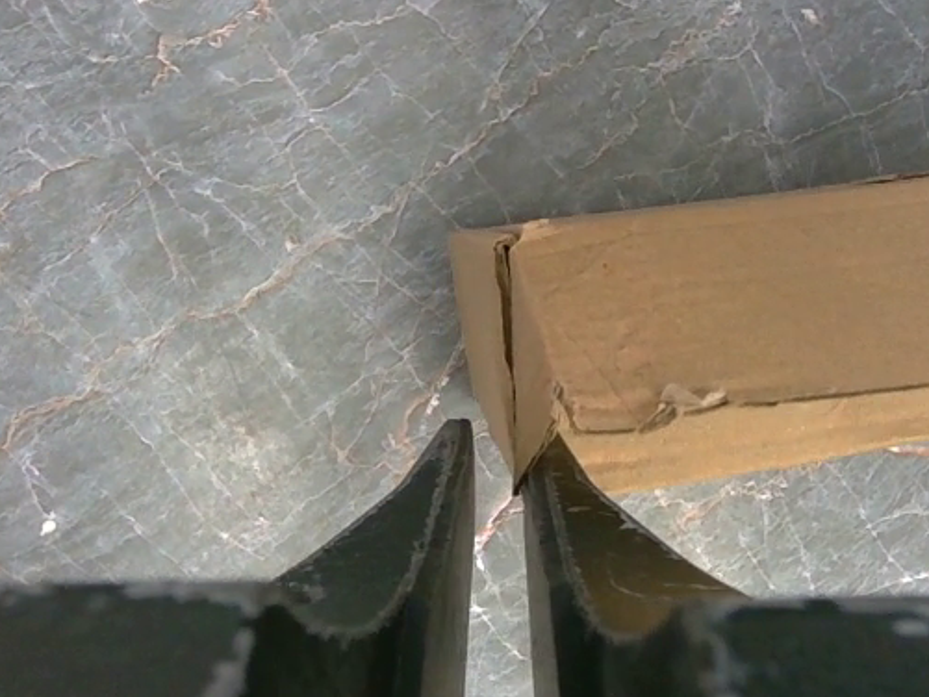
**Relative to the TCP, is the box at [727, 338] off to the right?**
Yes.

